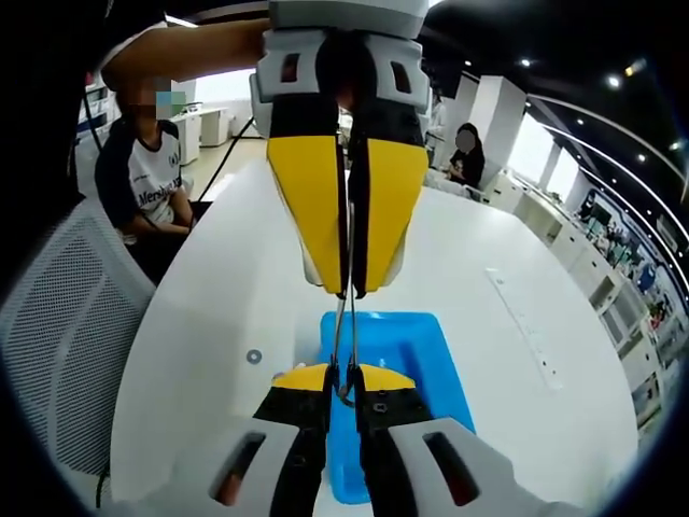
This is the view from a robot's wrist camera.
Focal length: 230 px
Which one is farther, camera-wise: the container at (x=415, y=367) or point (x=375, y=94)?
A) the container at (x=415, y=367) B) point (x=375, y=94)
A)
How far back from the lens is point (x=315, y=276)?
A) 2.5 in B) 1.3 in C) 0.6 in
A)
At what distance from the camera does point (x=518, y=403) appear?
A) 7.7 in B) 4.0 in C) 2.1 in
A)
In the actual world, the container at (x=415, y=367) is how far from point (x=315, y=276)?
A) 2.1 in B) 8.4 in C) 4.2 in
B)
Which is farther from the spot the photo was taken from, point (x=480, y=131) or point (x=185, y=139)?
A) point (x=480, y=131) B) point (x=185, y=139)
A)
